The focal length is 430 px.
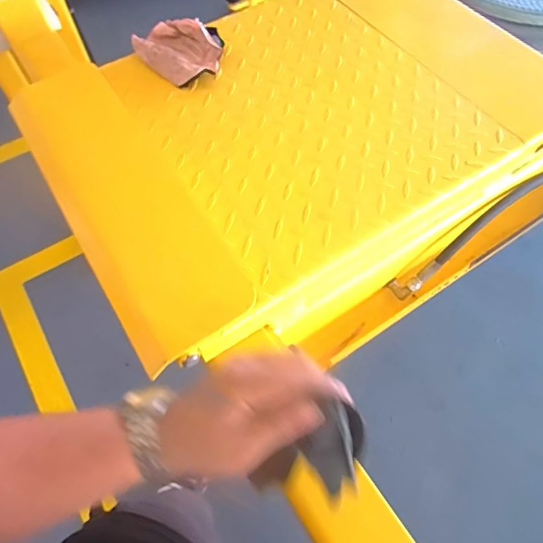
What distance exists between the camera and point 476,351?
1.512m

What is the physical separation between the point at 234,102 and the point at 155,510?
61.7cm

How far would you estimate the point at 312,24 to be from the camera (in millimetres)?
708

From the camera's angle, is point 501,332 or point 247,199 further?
point 501,332

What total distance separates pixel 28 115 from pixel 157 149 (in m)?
0.201

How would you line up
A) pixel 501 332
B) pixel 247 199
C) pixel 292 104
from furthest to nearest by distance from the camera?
pixel 501 332 → pixel 292 104 → pixel 247 199

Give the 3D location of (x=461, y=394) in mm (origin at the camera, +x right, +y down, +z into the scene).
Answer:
(681, 441, 1542)

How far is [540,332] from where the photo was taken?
149.7 centimetres

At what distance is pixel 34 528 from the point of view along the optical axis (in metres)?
0.328

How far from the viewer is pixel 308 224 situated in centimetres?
52.6

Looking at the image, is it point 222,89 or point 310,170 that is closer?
point 310,170

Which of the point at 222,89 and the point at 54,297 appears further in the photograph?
the point at 54,297

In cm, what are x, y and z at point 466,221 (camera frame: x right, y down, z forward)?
(28.2, -7.2, 62.0)

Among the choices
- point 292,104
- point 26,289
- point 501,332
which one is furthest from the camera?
point 26,289

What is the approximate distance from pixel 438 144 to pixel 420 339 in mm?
1109

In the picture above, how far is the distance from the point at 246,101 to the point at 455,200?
32.6 cm

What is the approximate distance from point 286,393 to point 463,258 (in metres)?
0.519

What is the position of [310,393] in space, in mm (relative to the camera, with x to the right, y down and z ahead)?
(26, 82, 290)

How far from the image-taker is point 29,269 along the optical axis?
5.517ft

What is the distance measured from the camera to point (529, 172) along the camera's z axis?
63.9 centimetres

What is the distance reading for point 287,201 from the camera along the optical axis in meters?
0.542

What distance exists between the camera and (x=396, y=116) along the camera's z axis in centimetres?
60.3

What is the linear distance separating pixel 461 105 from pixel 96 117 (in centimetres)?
51.8
